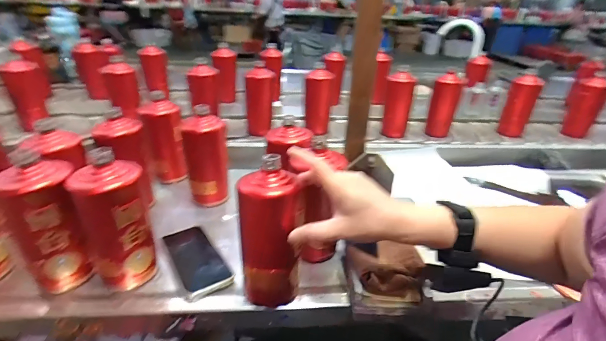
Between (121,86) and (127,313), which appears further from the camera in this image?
(121,86)

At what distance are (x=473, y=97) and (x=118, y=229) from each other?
113.7 centimetres

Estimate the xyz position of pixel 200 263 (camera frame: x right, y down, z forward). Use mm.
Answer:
(-155, 142, 486)

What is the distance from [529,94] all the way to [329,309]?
91.9 cm

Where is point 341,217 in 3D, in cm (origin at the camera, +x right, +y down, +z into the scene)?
(4.3, 5.2, 35.6)

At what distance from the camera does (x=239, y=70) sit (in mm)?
1109

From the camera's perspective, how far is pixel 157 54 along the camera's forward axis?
103.6cm

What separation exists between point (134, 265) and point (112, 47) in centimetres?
118.5

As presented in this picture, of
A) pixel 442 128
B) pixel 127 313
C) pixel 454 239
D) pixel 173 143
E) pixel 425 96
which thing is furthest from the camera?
pixel 425 96

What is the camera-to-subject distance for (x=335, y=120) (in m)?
1.03

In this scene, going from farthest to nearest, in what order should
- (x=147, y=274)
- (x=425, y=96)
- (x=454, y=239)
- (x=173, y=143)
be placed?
(x=425, y=96) → (x=173, y=143) → (x=147, y=274) → (x=454, y=239)

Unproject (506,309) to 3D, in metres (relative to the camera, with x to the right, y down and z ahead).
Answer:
(0.293, 0.200, 0.462)

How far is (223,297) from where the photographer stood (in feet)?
1.44

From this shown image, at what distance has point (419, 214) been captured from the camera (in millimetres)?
367

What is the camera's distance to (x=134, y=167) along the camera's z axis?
0.44 m

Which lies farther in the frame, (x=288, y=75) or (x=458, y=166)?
(x=288, y=75)

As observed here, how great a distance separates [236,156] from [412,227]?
22.00 inches

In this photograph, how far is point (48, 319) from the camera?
0.40 meters

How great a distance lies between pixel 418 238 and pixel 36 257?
471 millimetres

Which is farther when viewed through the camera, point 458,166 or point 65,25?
point 65,25

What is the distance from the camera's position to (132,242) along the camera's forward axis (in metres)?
0.41

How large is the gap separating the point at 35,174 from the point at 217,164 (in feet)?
0.91

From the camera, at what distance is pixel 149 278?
0.47 metres
